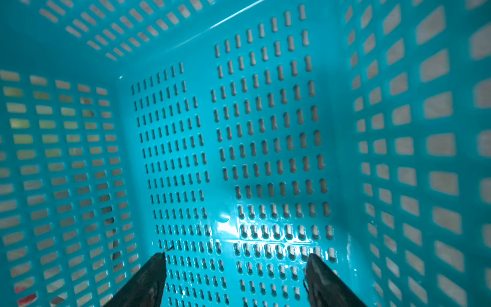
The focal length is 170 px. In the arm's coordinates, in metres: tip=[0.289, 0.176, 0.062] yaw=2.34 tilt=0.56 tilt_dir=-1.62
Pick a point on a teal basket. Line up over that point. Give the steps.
Teal basket: at (253, 134)
Going straight down, the gripper lands at: (264, 222)
Gap right in the picture: about -0.009 m
Gap up in the picture: about 0.066 m
Picture right, in the arm's axes = (cos(yaw), sin(yaw)) = (cos(2.34), sin(2.34)) = (-0.696, 0.718)
Picture up, in the arm's axes = (-sin(yaw), cos(yaw)) = (-0.718, -0.696)
Move = gap right * picture right + gap up * picture up = -0.009 * (-0.696, 0.718) + 0.066 * (-0.718, -0.696) = (-0.041, -0.052) m
New position = tip + move = (0.289, 0.176) + (-0.041, -0.052) = (0.248, 0.124) m
Length of the move = sqrt((-0.041)^2 + (-0.052)^2) = 0.066 m
Already lined up (within 0.02 m)? 0.066 >= 0.02, so no
